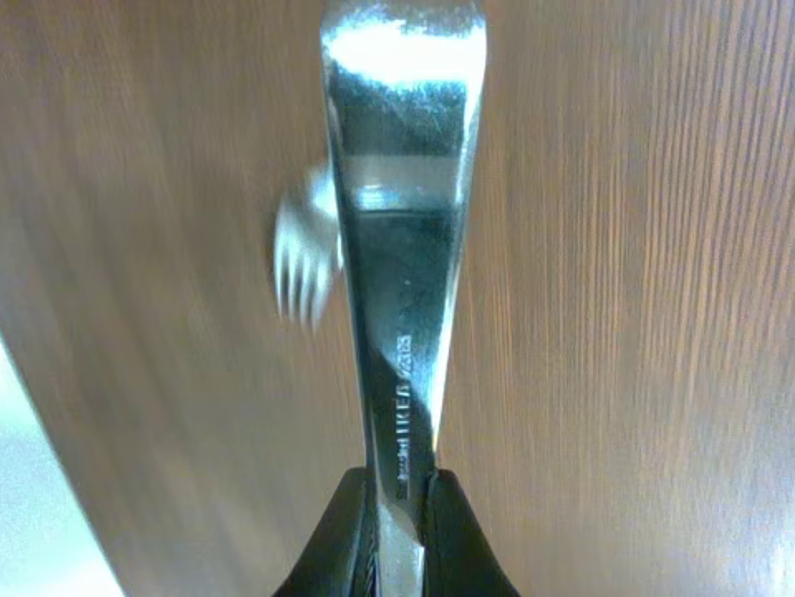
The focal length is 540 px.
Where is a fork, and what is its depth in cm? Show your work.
Position in the image: (308, 256)
Opposite edges: (308, 174), (308, 324)
Size in the image = 324 - 174 = 150 px
Physical size ≈ 6.6 cm
Depth = focal length · physical size / size in the image = 540 · 6.6 / 150 = 23.8 cm
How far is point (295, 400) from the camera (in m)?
0.262
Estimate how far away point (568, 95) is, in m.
0.176
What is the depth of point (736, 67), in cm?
16.1
